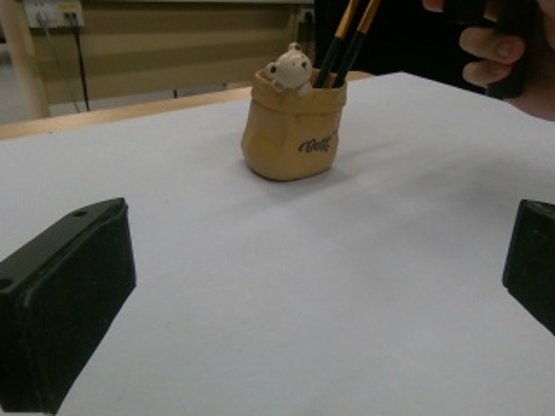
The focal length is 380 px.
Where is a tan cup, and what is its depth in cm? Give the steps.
Location: (290, 134)
Edges: (249, 121), (337, 136)
Apparent size = √((337 - 249)² + (136 - 121)²) = 89 px
True size ≈ 7.5 cm
Distance = focal length · true size / apparent size = 380 · 7.5 / 89 = 32.0 cm
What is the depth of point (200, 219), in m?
0.265
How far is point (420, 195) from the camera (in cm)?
31.8
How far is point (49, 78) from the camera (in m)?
1.362
